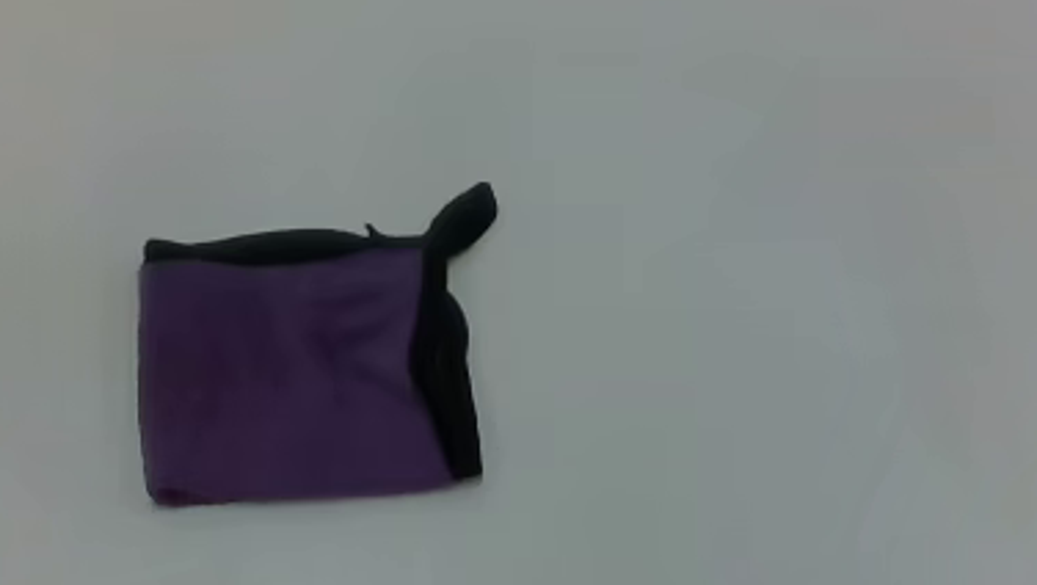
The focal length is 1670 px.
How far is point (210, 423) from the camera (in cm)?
56.6
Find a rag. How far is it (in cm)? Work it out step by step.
Pixel: (301, 371)
Opposite edges: (140, 356), (468, 338)
Size in the image = √((468 - 140)² + (356 - 338)²) = 328 px
Real size ≈ 11.3 cm
Distance = focal length × real size / size in the image = 1670 × 11.3 / 328 = 57.5 cm
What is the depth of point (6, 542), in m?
0.550
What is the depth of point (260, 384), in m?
0.573
